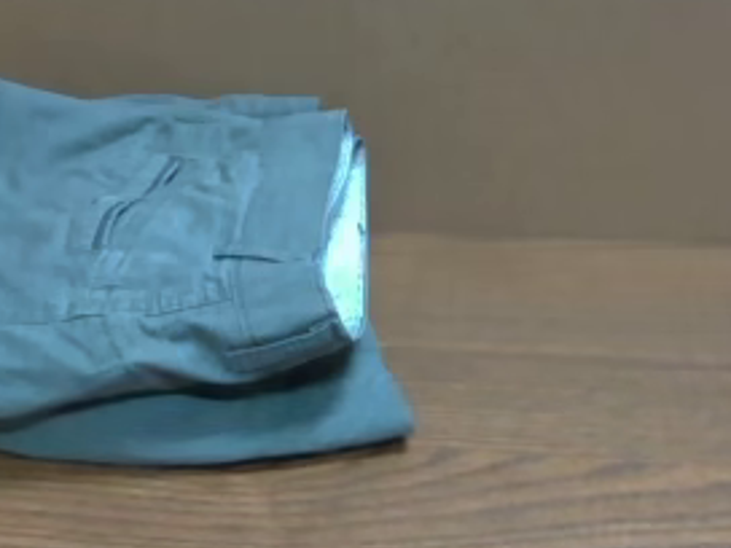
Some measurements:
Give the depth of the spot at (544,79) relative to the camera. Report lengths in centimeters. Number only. 57
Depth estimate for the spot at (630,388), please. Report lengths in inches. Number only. 18
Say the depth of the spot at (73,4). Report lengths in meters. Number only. 0.57
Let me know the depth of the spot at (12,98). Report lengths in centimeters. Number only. 52
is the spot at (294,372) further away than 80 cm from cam No.
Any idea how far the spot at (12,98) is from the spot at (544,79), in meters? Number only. 0.33
